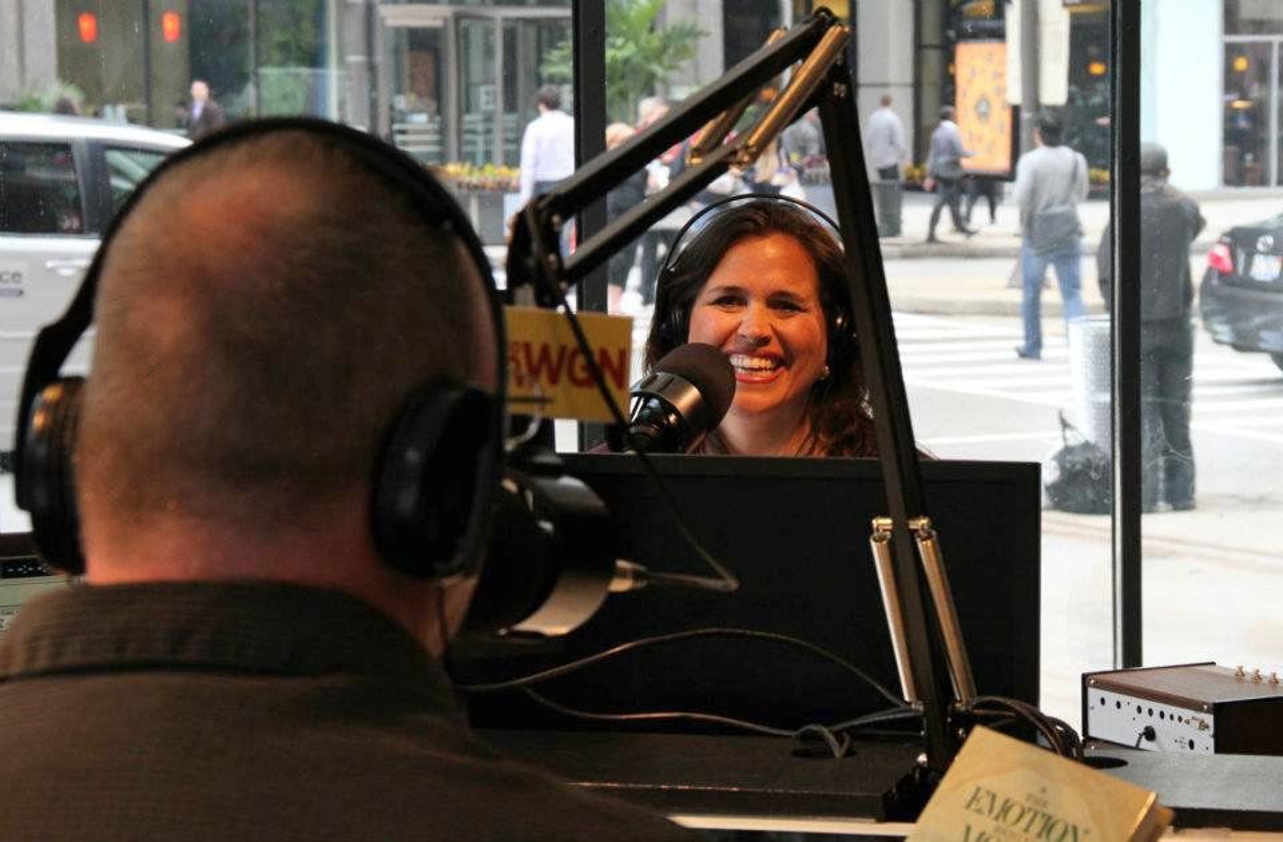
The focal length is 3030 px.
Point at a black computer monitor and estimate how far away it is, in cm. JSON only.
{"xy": [781, 591], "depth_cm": 218.1}
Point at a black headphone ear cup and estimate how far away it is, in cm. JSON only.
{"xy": [55, 475], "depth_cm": 151.4}
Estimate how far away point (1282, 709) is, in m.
2.41
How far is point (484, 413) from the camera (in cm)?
142.4
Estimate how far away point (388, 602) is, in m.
1.41
